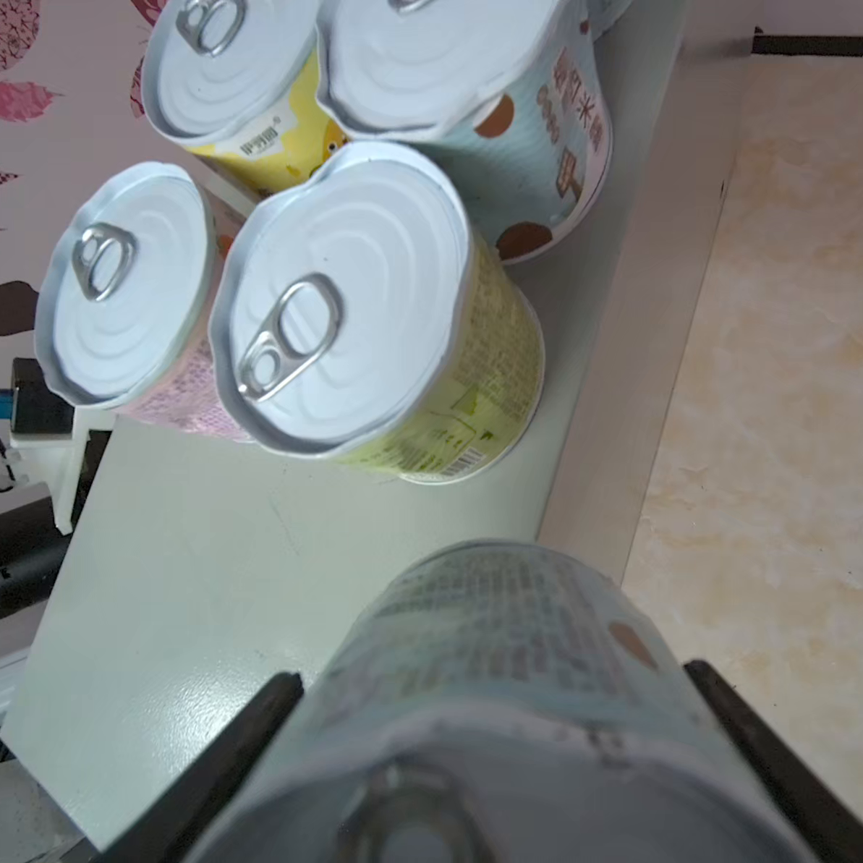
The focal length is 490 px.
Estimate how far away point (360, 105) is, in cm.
12.7
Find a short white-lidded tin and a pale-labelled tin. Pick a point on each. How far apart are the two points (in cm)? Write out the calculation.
Short white-lidded tin: pixel (377, 341), depth ≈ 11.0 cm
Pale-labelled tin: pixel (469, 79), depth ≈ 11.5 cm
Difference across the image ≈ 6.2 cm
Depth difference = 11.5 - 11.0 = 0.5 cm
Straight-line distance = √(difference across the image² + depth difference²) = √(6.2² + 0.5²) = 6.2 cm
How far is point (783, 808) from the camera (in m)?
0.063
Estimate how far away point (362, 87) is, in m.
0.128
